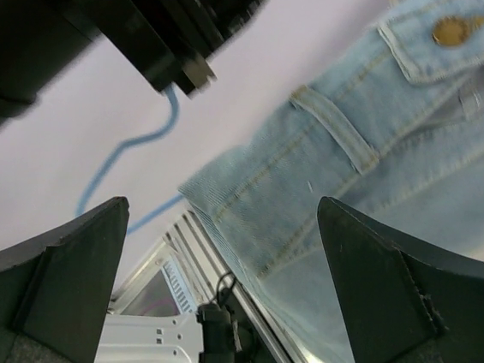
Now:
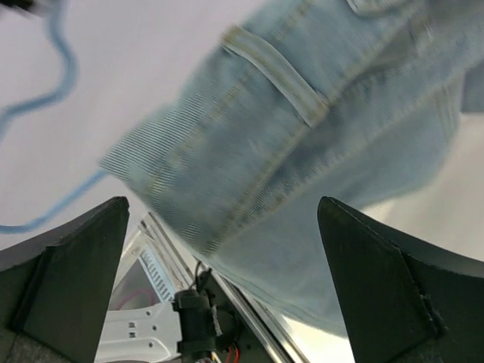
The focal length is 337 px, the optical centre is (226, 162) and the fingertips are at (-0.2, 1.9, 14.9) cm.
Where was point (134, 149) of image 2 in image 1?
[211, 180]
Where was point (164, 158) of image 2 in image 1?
[234, 191]
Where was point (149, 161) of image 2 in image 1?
[222, 191]
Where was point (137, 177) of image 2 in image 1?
[210, 204]
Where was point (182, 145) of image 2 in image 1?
[250, 181]
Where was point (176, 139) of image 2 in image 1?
[245, 175]
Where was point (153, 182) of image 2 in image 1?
[224, 210]
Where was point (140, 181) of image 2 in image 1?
[213, 208]
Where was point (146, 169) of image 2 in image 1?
[218, 198]
